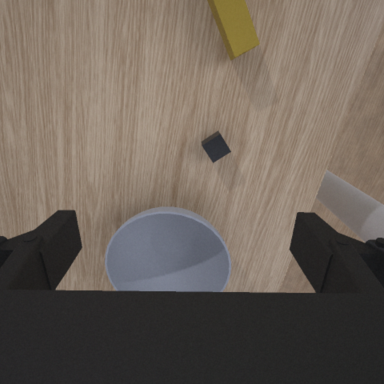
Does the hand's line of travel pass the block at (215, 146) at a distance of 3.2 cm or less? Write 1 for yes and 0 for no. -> 0
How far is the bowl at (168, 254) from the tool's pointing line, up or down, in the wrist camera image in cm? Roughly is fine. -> down: 21 cm
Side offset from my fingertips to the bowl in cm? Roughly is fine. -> left: 3 cm
